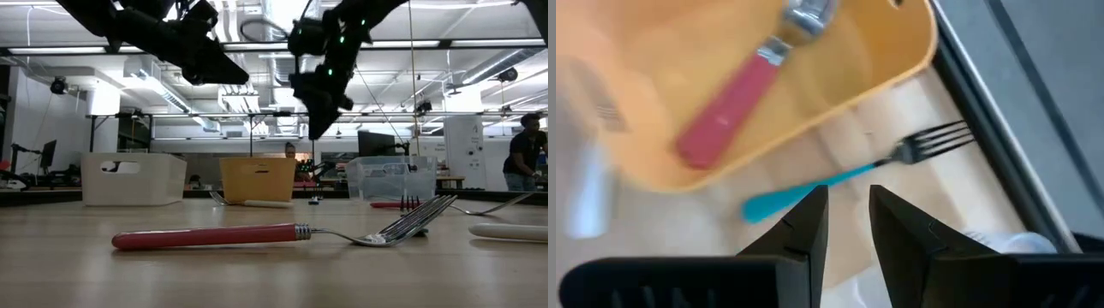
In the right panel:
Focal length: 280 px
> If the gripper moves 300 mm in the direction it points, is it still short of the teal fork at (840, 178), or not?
no
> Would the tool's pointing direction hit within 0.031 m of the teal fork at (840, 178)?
no
